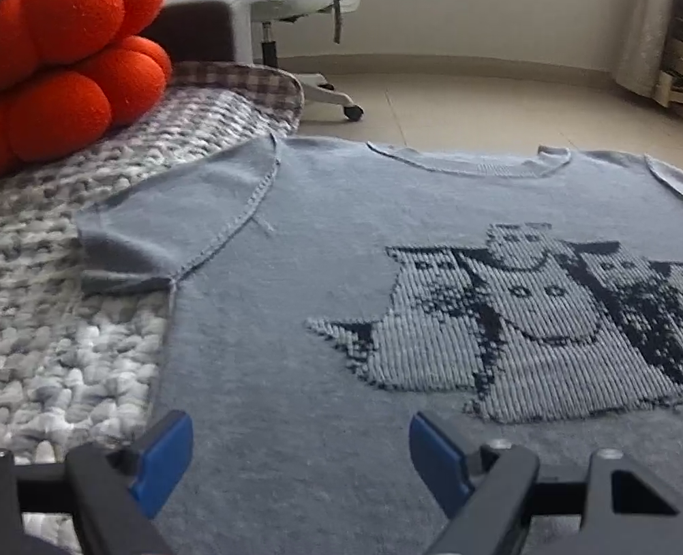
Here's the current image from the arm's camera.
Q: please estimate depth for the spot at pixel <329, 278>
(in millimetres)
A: The range from the camera to the spot at pixel <329, 278> is 301 mm.
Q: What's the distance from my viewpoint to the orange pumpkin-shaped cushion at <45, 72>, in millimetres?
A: Relative to the camera, the orange pumpkin-shaped cushion at <45, 72> sits at a depth of 512 mm.
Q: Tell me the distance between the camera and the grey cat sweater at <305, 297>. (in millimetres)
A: The camera depth at the grey cat sweater at <305, 297> is 287 mm.
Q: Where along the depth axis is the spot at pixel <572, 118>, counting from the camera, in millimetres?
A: In this image, the depth of the spot at pixel <572, 118> is roughly 1838 mm.
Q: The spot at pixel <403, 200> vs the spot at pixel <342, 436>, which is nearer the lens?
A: When the spot at pixel <403, 200> and the spot at pixel <342, 436> are compared by distance to the camera, the closer is the spot at pixel <342, 436>.
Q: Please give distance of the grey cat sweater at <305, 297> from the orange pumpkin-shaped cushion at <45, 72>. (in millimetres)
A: The vector from the grey cat sweater at <305, 297> to the orange pumpkin-shaped cushion at <45, 72> has a length of 486 mm.
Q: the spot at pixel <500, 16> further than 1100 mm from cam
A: Yes.
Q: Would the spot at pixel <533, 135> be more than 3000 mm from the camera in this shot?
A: No.
